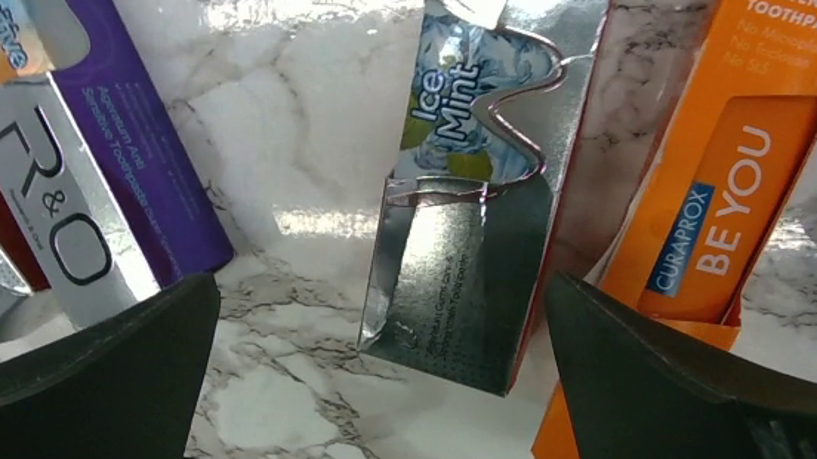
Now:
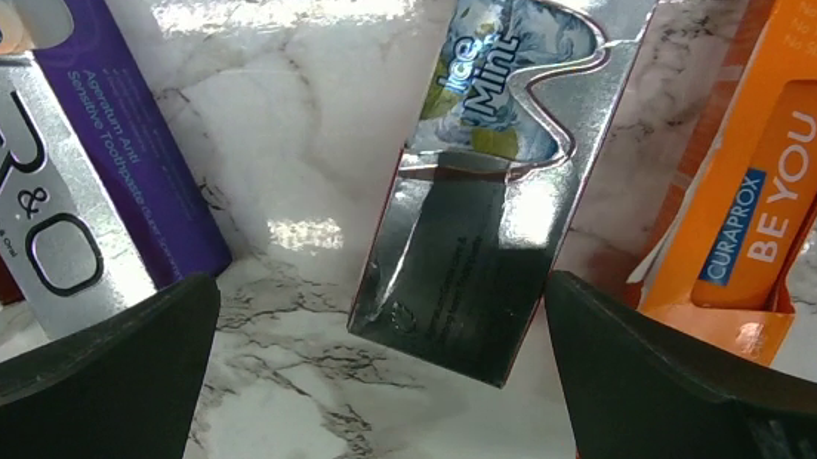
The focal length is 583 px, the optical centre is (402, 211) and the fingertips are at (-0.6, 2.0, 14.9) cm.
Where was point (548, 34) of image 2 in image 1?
[506, 59]
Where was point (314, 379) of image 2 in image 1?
[308, 368]
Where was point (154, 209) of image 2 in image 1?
[157, 210]
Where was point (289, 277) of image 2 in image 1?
[284, 273]
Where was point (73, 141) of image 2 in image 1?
[85, 150]
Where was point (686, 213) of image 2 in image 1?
[629, 225]
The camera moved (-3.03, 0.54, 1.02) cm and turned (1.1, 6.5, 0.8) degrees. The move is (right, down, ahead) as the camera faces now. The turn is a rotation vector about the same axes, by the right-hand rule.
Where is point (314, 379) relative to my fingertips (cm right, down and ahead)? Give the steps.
Same point in image 1: (308, 368)
Lens distortion: small
Corrected for the turn = (308, 368) rotated by (-1.1, -6.5, -0.8) degrees = (240, 386)
Shift in x = 240 − 314 = -74 px
Pixels from centre = 240 − 402 = -162 px
Depth = (focal length × move right − pixels from centre × move ahead) / shift = (583 × (-3.03) − (-162) × 1.02) / (-74) = (-1766.49 − (-165.24)) / (-74) = -1601.25 / (-74) = 21.6 cm
Right of the camera = (x − centre x) × depth / focal length = (314 − 402) × 21.6 / 583 = -3.3 cm
Down from the camera = (y − centre y) × depth / focal length = (379 − 211) × 21.6 / 583 = 6.2 cm
Offset = (right, down, depth) − fingertips = (-3.3, 6.2, 21.6) − (-0.6, 2.0, 14.9) = (-2.7, 4.2, 6.7) cm
Between the fingers? no
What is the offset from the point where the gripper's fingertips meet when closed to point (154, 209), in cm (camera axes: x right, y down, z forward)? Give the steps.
Same point in image 1: (157, 210)
Lens distortion: small
Corrected for the turn = (157, 210) rotated by (-1.1, -6.5, -0.8) degrees = (75, 226)
Shift in x = 75 − 154 = -79 px
Pixels from centre = 75 − 402 = -327 px
Depth = (focal length × move right − pixels from centre × move ahead) / shift = (583 × (-3.03) − (-327) × 1.02) / (-79) = (-1766.49 − (-333.54)) / (-79) = -1432.95 / (-79) = 18.1 cm
Right of the camera = (x − centre x) × depth / focal length = (154 − 402) × 18.1 / 583 = -7.7 cm
Down from the camera = (y − centre y) × depth / focal length = (209 − 211) × 18.1 / 583 = -0.1 cm
Offset = (right, down, depth) − fingertips = (-7.7, -0.1, 18.1) − (-0.6, 2.0, 14.9) = (-7.1, -2.1, 3.2) cm
Between the fingers? no
